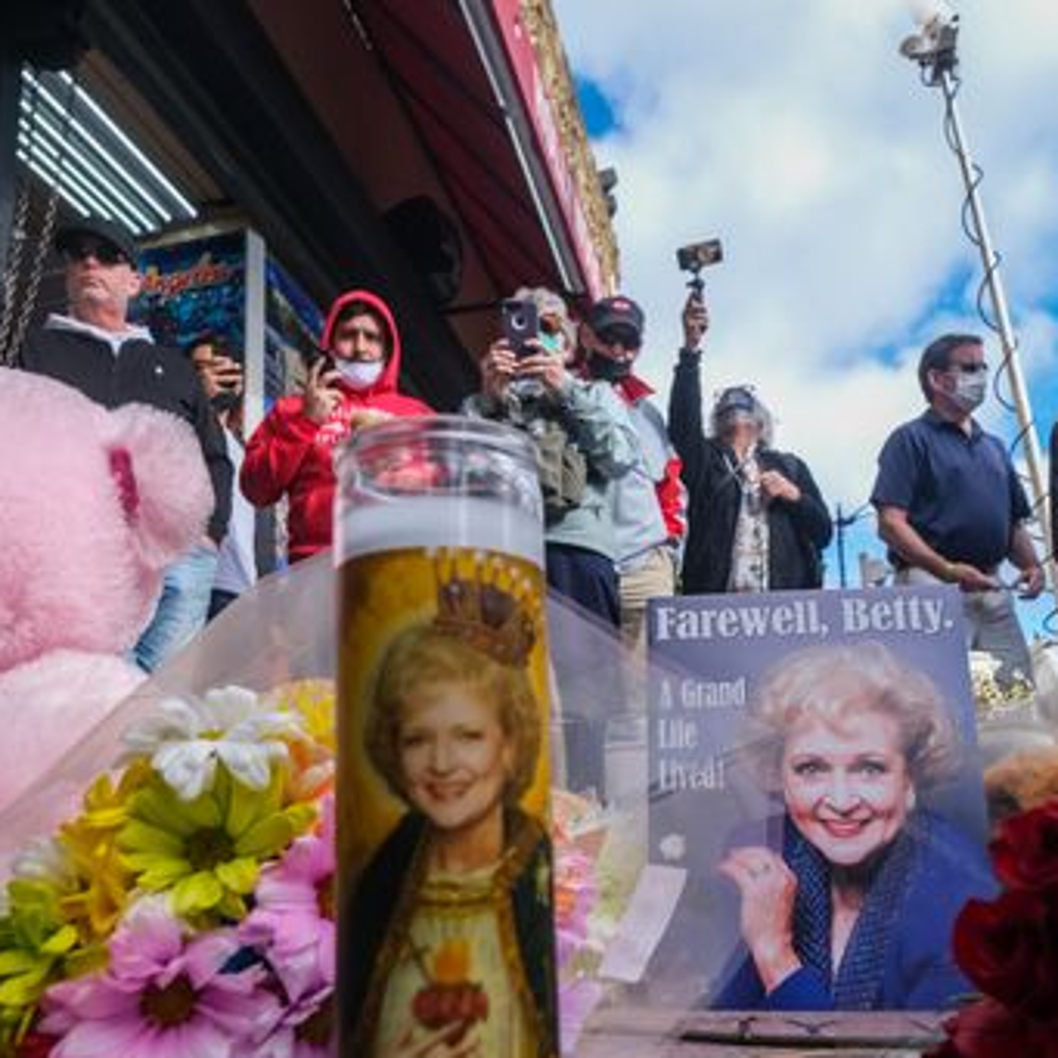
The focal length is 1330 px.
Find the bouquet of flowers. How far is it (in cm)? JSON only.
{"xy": [197, 935], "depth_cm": 44.0}
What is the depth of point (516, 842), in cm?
35.4
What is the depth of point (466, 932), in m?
0.344
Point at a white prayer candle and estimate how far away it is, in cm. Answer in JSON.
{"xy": [442, 860], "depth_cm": 34.5}
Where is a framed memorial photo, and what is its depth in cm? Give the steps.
Location: (814, 798)
Edge pixels: (808, 594), (820, 1009)
Apparent size = sqrt((820 - 808)**2 + (1009 - 594)**2) = 415 px
Real size ~ 22.1 cm
Depth = focal length * real size / apparent size = 1330 * 22.1 / 415 = 70.8 cm
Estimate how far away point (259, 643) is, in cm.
52.3
